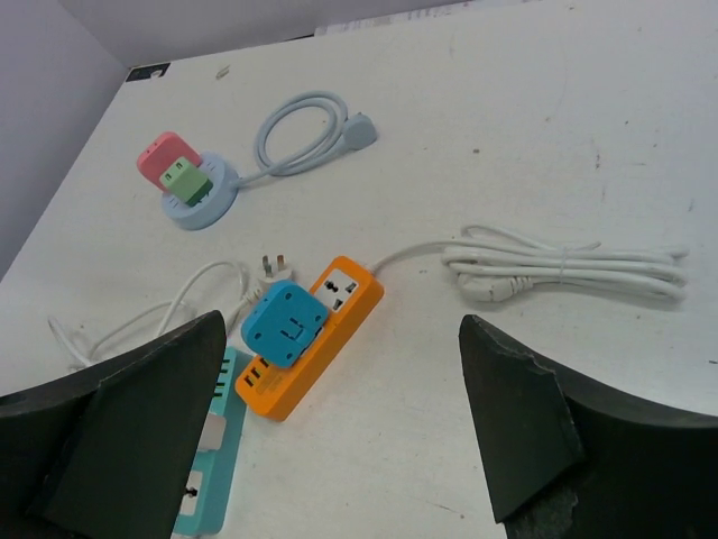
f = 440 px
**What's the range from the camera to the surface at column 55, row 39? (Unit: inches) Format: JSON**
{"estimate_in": 30}

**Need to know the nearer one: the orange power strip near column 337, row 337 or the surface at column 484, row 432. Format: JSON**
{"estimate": "surface at column 484, row 432"}

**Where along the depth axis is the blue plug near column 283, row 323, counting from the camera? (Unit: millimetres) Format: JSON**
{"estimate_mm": 361}

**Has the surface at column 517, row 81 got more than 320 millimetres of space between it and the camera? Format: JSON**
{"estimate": true}

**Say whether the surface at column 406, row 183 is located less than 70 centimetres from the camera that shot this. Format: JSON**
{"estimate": true}

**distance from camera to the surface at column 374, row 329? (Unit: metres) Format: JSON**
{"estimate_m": 0.40}

